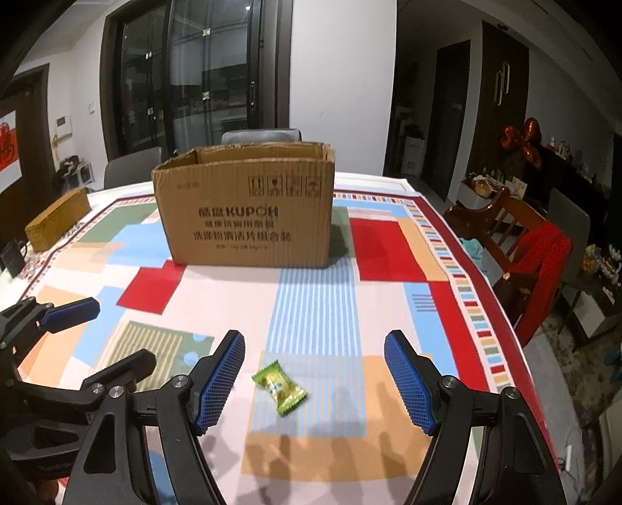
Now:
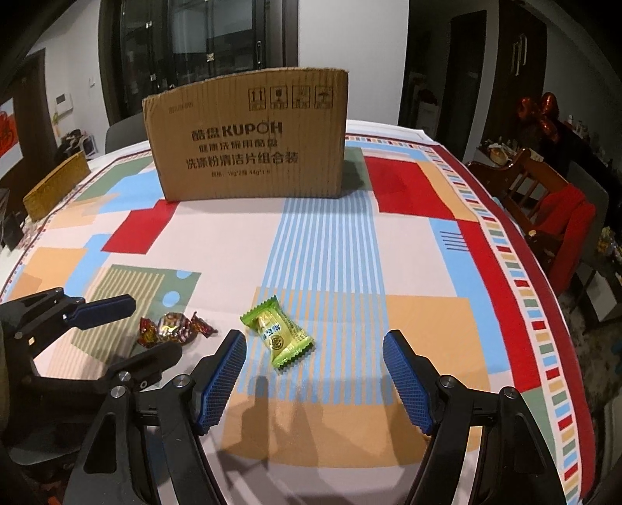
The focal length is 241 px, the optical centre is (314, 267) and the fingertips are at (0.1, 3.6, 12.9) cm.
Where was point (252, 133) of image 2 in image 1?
[252, 215]
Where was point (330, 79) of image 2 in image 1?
[319, 170]
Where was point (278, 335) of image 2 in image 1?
[281, 390]
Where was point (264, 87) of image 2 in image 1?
[262, 176]
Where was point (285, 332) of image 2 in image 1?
[286, 387]
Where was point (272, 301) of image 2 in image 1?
[275, 364]
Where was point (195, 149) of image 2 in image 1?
[201, 223]
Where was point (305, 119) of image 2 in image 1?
[298, 205]
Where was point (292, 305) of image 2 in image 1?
[290, 366]
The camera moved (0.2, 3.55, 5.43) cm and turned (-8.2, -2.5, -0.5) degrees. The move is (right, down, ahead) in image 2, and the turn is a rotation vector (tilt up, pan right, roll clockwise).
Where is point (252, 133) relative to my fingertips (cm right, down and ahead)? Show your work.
Same point in image 1: (252, 215)
Lens distortion: too large to triangulate
Estimated depth ≈ 21.2 cm
Right of the camera ≈ -6.3 cm
Down from the camera ≈ -13.7 cm
Offset = (right, down, depth) - fingertips = (-6.3, -13.7, 21.2) - (0.1, 3.6, 12.9) = (-6.4, -17.3, 8.3) cm
Between the fingers? no
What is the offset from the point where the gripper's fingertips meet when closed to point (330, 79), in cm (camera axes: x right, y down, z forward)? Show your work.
Same point in image 1: (319, 170)
Lens distortion: too large to triangulate
Estimated depth ≈ 17.0 cm
Right of the camera ≈ 1.5 cm
Down from the camera ≈ -17.2 cm
Offset = (right, down, depth) - fingertips = (1.5, -17.2, 17.0) - (0.1, 3.6, 12.9) = (1.4, -20.8, 4.1) cm
Between the fingers? no
